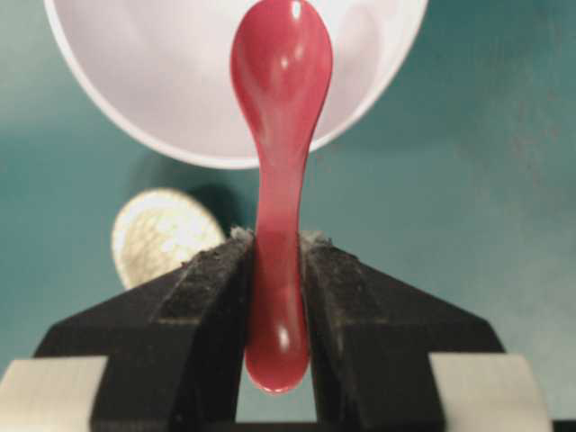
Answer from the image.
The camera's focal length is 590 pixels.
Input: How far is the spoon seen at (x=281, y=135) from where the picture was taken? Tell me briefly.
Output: Roughly 0.168 metres from the viewpoint.
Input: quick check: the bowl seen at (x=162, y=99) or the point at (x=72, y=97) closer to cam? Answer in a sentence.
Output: The bowl seen at (x=162, y=99) is closest.
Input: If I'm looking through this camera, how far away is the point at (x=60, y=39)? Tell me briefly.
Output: Maybe 0.237 metres.
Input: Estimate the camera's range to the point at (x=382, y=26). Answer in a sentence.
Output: It's roughly 0.231 metres from the lens.
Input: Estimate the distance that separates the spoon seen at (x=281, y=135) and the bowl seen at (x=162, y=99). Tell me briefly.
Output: About 0.101 metres apart.
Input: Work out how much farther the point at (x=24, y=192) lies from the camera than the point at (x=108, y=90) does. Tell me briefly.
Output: About 0.104 metres further away.
